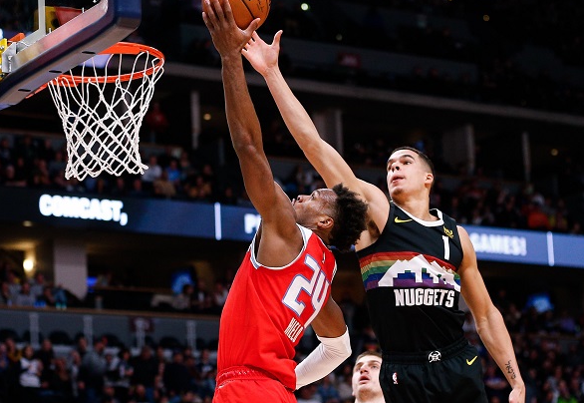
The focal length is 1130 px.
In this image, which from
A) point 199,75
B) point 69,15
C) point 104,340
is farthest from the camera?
point 199,75

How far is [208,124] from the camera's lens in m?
29.1

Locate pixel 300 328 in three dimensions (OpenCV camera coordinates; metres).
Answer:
(0.04, 0.61, 5.40)

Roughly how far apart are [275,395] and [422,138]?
25.8m

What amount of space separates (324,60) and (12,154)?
9974 mm

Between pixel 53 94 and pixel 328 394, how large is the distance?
10802 millimetres

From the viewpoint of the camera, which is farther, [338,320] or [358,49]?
[358,49]

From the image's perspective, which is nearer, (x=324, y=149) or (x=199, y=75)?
(x=324, y=149)

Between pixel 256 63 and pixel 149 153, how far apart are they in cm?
1809

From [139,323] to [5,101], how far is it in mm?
13543

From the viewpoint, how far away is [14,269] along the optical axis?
23103mm

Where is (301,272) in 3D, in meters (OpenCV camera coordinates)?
(0.04, 0.33, 5.31)

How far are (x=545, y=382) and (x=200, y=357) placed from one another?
720 cm

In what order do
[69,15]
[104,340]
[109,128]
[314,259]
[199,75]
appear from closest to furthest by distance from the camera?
[314,259] → [69,15] → [109,128] → [104,340] → [199,75]

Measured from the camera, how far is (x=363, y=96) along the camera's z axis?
27248 mm

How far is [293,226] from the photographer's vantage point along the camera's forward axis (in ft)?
17.0

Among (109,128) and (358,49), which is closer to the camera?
(109,128)

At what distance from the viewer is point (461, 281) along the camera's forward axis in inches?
256

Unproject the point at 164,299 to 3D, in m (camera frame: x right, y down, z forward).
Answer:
(-2.44, 1.88, 21.75)

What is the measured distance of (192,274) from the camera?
1009 inches

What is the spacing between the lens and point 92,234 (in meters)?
22.5

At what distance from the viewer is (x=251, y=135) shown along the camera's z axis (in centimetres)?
505

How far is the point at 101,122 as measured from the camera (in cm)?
789
